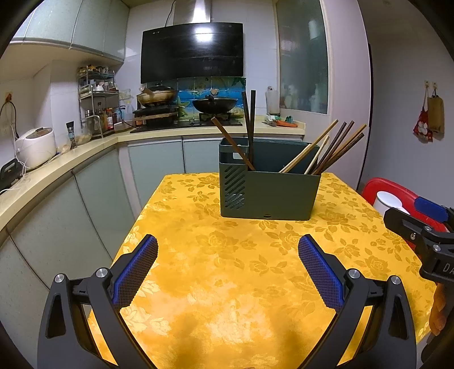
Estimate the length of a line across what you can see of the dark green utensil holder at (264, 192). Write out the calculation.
Real size ≈ 17.3 cm
Edge pixels: (268, 219), (270, 139)
Size in the image = √((270 − 268)² + (219 − 139)²) = 80 px
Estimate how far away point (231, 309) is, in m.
0.198
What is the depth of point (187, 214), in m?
0.402
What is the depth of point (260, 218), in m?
0.382
